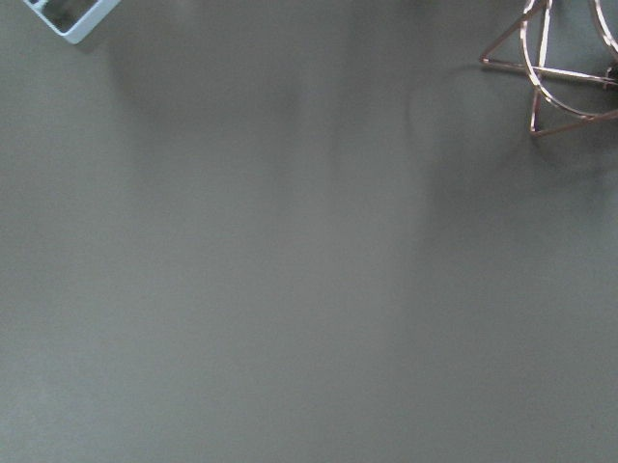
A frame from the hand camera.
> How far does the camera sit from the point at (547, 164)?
301mm
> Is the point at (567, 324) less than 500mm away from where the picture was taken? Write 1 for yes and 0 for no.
1
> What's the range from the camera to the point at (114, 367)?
272mm
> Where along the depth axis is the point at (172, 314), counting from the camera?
276mm
